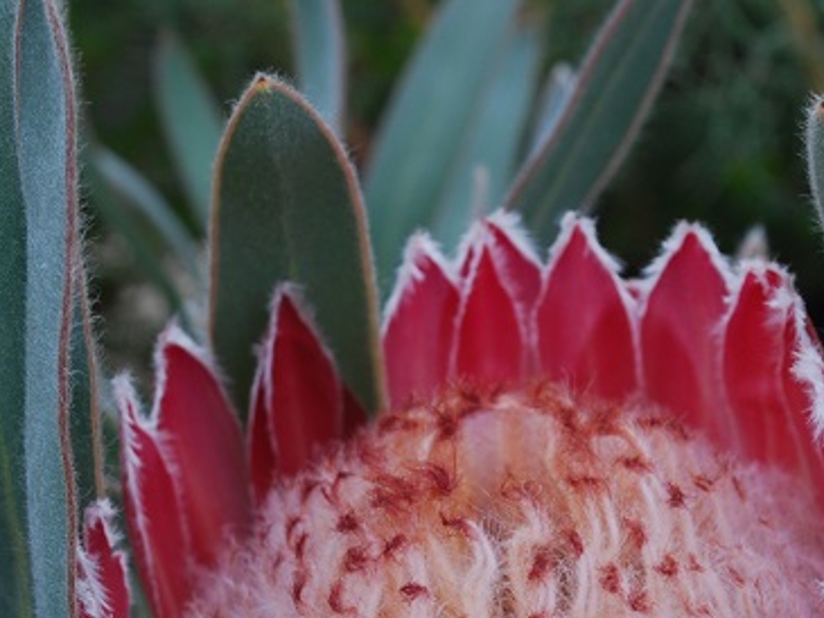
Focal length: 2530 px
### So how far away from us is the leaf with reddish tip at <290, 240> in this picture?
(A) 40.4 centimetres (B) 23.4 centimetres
B

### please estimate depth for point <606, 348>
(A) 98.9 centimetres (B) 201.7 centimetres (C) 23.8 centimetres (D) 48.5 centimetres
C

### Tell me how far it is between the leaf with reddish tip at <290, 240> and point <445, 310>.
1.6 centimetres

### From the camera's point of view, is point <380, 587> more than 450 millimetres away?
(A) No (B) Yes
A

